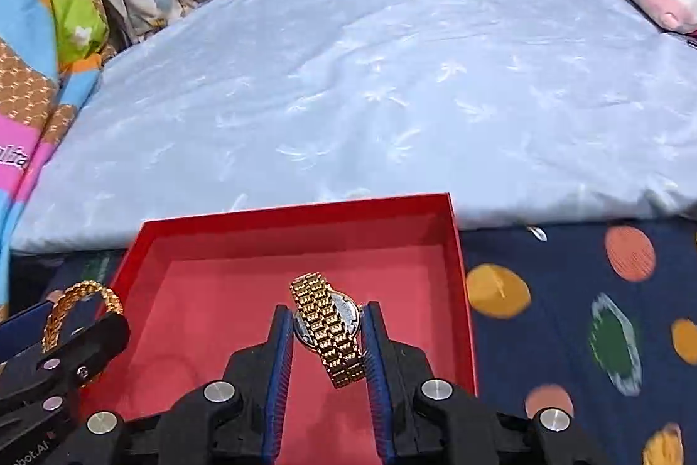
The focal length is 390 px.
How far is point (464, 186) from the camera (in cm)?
27.4
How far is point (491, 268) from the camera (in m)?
0.25
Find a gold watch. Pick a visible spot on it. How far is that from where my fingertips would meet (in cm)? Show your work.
Where the fingertips would meet: at (331, 330), depth ≈ 12.9 cm
Gold watch: at (329, 334), depth ≈ 11.6 cm
Forward = object depth − fingertip depth = 11.6 − 12.9 = -1.3 cm
Right of the fingertips ≈ -0.1 cm
Down from the fingertips ≈ -0.2 cm
Distance = √(forward² + right² + down²) = √((-1.3)² + (-0.1)² + (-0.2)²) = 1.3 cm
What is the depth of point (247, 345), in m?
0.25
